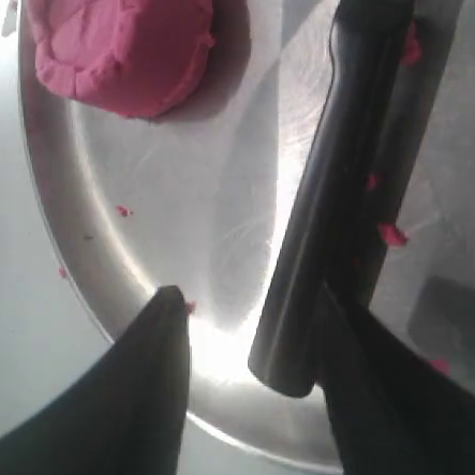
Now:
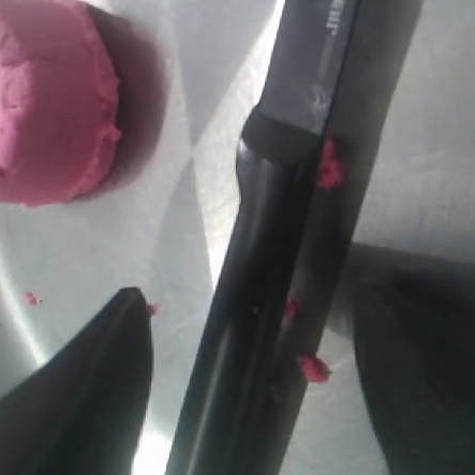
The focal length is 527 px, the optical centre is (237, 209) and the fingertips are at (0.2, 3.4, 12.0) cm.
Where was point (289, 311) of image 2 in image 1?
[371, 184]
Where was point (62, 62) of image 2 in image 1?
out of view
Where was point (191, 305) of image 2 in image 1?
[266, 200]
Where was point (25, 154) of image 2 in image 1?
[140, 51]
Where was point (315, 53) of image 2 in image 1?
out of view
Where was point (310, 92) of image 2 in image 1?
out of view
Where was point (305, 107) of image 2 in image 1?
out of view
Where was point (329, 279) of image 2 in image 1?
[410, 148]
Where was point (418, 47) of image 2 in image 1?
out of view
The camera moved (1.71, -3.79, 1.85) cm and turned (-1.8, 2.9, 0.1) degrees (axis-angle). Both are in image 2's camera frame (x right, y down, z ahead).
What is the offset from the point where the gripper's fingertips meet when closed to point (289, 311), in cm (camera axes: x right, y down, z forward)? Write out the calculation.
In image 1: (371, 184)
Lens distortion: small
Without the rotation = (371, 184) rotated by (1.8, -2.9, -0.1) degrees = (343, 168)
Disparity in y = 168 − 311 = -143 px
Pixels from centre = 168 − 209 = -41 px
Depth = (focal length × move down − pixels from centre × move ahead) ÷ disparity = (527 × (-3.79) − (-41) × 1.85) ÷ (-143) = (-1997.33 − (-75.85)) ÷ (-143) = -1921.48 ÷ (-143) = 13.4 cm
Right of the camera = (x − centre x) × depth ÷ focal length = (289 − 237) × 13.4 ÷ 527 = 1.3 cm
Down from the camera = (y − centre y) × depth ÷ focal length = (311 − 209) × 13.4 ÷ 527 = 2.6 cm
Offset = (right, down, depth) − fingertips = (1.3, 2.6, 13.4) − (0.2, 3.4, 12.0) = (1.1, -0.8, 1.4) cm
Would the fingertips close on that exact spot? no
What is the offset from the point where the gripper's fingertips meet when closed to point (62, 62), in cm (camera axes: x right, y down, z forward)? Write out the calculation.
In image 1: out of view, so can't triangulate
Depth by eye ≈ 14.2 cm
Right of the camera = (x − centre x) × depth ÷ focal length = (62 − 237) × 14.2 ÷ 527 = -4.7 cm
Down from the camera = (y − centre y) × depth ÷ focal length = (62 − 209) × 14.2 ÷ 527 = -4.0 cm
Offset = (right, down, depth) − fingertips = (-4.7, -4.0, 14.2) − (0.2, 3.4, 12.0) = (-4.9, -7.4, 2.2) cm
Would the fingertips close on that exact spot? no
